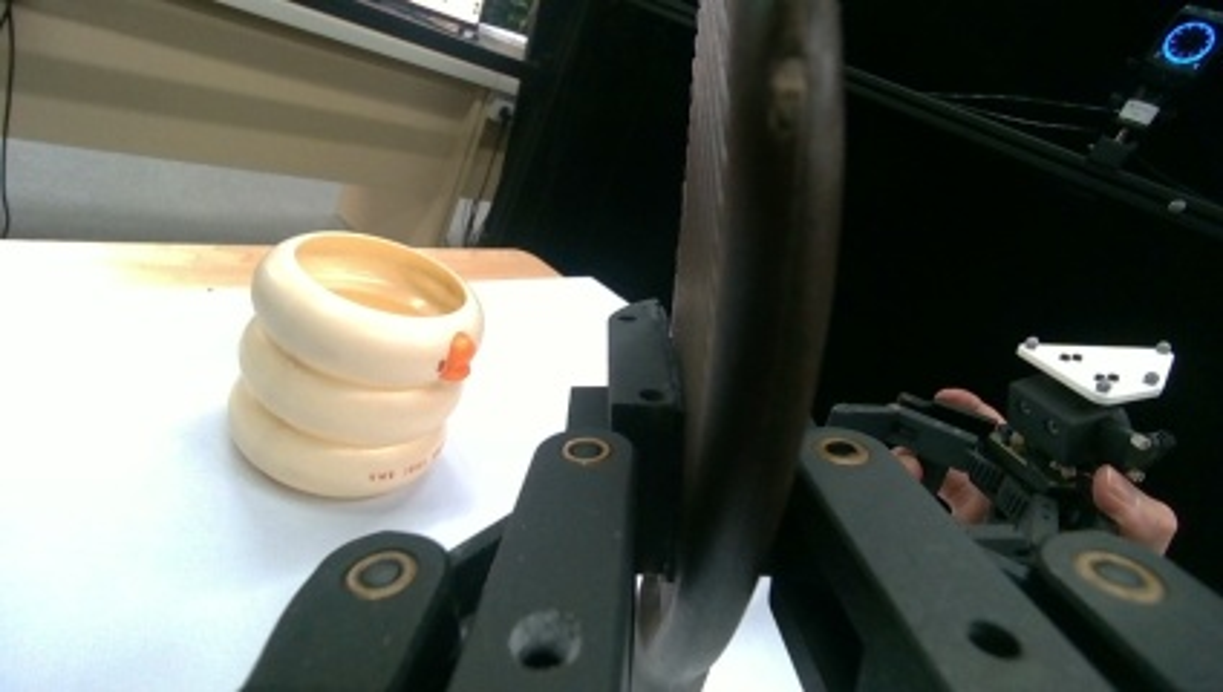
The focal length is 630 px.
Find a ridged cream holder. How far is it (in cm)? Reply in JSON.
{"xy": [359, 347], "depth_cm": 25.3}
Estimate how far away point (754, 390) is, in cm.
6.1
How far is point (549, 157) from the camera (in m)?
1.55
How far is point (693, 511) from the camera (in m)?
0.07
